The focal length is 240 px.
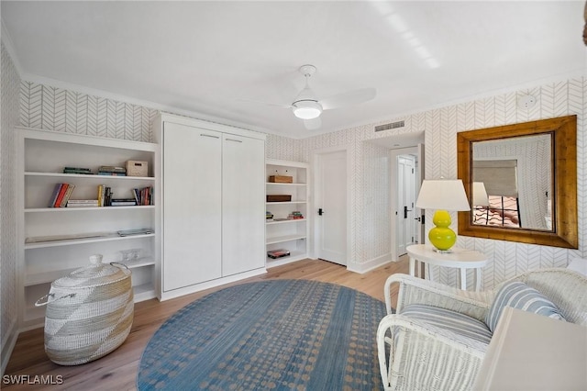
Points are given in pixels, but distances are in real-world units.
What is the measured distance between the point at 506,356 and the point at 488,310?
5.17ft

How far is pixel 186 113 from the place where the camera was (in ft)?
10.8

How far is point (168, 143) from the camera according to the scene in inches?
111

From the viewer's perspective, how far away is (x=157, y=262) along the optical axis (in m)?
2.85

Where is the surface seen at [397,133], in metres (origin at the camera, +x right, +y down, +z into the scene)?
(1.44, -0.86, 3.38)

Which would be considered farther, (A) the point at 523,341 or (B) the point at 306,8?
(B) the point at 306,8

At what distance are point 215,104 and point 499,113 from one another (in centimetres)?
320

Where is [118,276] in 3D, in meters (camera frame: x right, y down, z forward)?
(-1.42, 0.66, 1.98)

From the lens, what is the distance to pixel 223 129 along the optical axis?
3279mm

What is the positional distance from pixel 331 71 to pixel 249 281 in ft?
9.11

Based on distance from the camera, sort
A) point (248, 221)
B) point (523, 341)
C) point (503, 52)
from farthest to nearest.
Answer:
1. point (248, 221)
2. point (503, 52)
3. point (523, 341)

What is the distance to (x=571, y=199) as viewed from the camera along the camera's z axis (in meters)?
2.20

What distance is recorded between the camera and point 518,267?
248cm

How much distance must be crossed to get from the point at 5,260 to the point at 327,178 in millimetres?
3940

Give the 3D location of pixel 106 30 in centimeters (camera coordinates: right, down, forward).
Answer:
(-130, -115, 171)

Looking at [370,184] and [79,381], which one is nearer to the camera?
[79,381]

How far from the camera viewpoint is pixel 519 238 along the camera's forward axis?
2480 millimetres

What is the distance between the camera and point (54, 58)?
6.78 ft

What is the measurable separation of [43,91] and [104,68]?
0.83 metres

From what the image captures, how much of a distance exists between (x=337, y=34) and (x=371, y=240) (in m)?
3.17

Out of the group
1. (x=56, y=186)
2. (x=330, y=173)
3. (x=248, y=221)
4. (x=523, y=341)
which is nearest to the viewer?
(x=523, y=341)

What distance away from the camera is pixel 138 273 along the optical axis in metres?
3.07

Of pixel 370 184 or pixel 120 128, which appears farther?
pixel 370 184
